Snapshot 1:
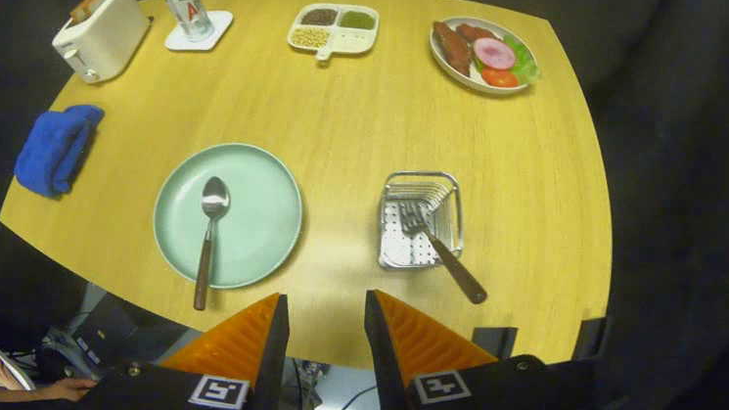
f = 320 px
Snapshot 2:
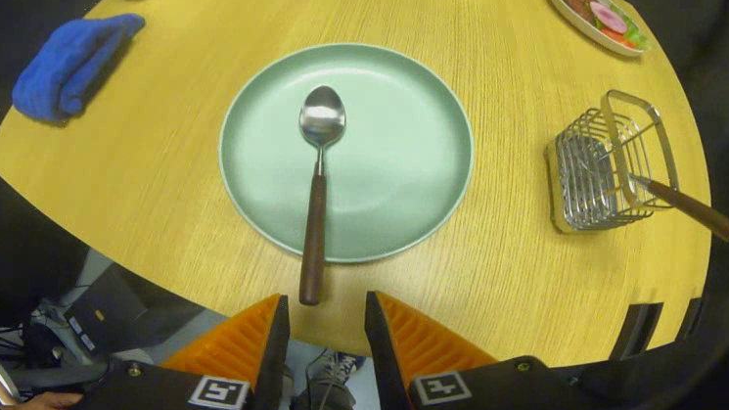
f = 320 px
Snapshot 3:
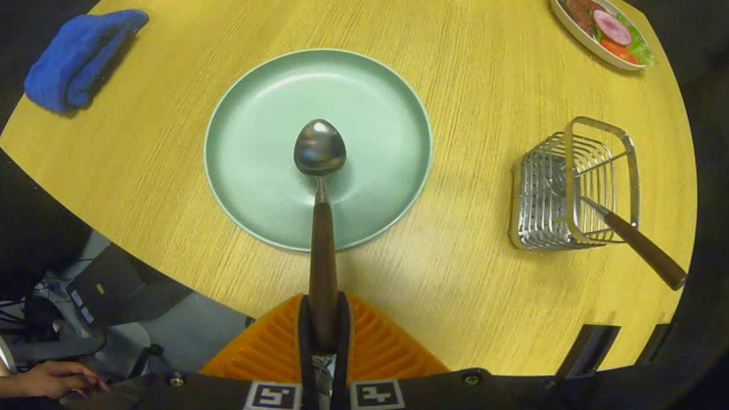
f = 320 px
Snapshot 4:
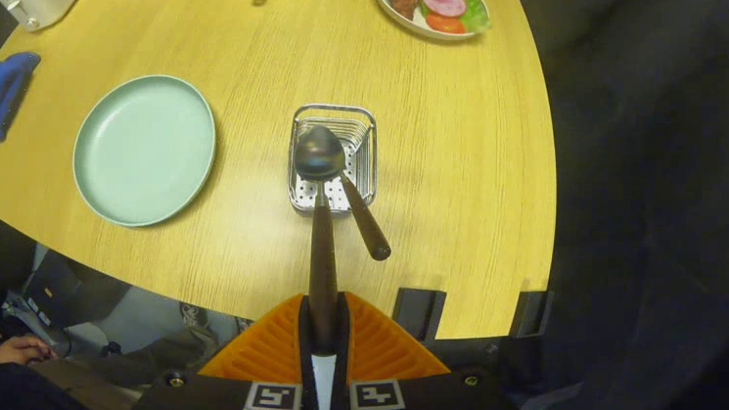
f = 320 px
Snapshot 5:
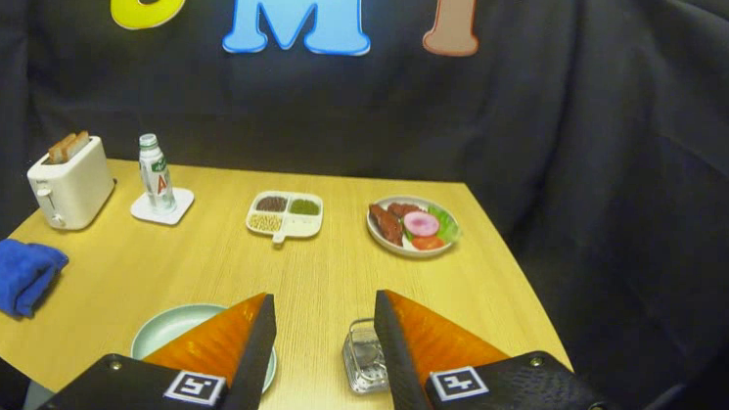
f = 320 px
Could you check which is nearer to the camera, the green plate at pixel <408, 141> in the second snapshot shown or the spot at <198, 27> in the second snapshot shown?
the green plate at pixel <408, 141> in the second snapshot shown
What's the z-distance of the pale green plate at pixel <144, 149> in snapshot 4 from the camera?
32.4 cm
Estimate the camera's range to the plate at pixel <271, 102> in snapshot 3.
29.6 cm
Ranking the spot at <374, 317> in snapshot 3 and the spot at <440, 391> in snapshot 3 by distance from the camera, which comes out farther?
the spot at <374, 317> in snapshot 3
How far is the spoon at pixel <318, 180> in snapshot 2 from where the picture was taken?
23.2 cm
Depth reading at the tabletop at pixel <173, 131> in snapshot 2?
26.7 cm
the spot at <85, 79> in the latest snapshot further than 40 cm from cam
yes
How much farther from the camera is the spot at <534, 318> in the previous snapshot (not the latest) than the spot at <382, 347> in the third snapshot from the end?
26.2 cm
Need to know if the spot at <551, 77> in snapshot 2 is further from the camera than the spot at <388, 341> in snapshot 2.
yes
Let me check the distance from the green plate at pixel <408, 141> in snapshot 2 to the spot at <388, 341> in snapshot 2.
20.0 cm
